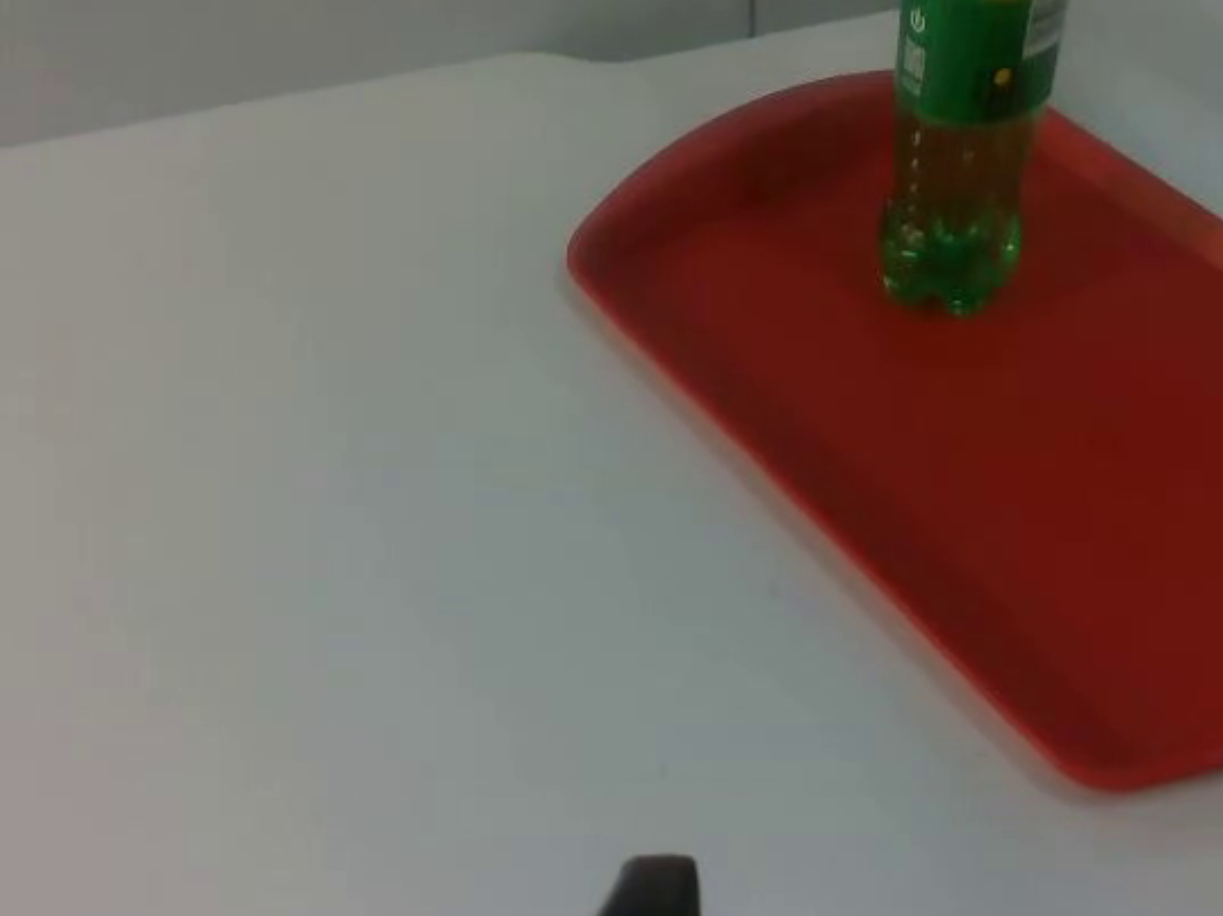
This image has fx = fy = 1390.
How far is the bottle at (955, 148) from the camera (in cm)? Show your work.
Actual size ≈ 5.3 cm
Endpoints: (895, 142), (1028, 156)
Apparent size = √((1028 - 895)² + (156 - 142)²) = 134 px
Distance from the camera = focal length · actual size / apparent size = 1390 · 5.3 / 134 = 55.0 cm
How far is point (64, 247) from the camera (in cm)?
63.2
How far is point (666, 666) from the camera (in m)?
0.482
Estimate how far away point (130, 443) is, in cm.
55.2
